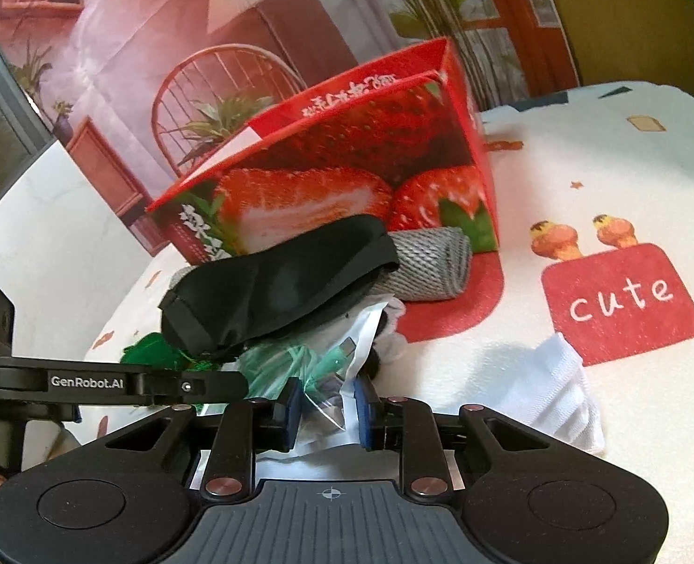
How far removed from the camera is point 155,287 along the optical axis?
52.8 centimetres

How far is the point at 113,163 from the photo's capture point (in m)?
0.781

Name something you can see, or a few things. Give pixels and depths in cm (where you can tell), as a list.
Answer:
- black eye mask [274,284]
- printed tablecloth [578,162]: 25.9 cm
- folded white cloth [559,387]
- grey rolled cloth [433,265]: 19.8 cm
- red strawberry box [344,162]: 21.6 cm

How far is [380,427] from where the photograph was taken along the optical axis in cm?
9.1

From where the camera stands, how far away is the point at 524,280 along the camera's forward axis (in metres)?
0.202

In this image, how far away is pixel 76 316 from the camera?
1003mm

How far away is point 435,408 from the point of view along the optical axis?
17.0 centimetres

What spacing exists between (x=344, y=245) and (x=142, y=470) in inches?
7.27

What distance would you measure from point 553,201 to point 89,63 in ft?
3.270

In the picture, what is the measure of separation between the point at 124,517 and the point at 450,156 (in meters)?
0.214

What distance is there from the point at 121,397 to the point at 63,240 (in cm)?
123.5

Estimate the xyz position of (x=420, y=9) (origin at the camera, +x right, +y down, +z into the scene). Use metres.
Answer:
(0.134, -0.471, 0.456)

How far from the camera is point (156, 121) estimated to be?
687 millimetres

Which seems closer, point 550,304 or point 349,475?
point 349,475

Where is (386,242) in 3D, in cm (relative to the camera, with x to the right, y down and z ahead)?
(2.3, -2.3, 20.6)

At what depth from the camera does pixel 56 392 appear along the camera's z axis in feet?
0.336

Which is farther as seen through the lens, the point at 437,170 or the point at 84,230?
the point at 84,230

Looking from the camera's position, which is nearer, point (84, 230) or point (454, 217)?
point (454, 217)
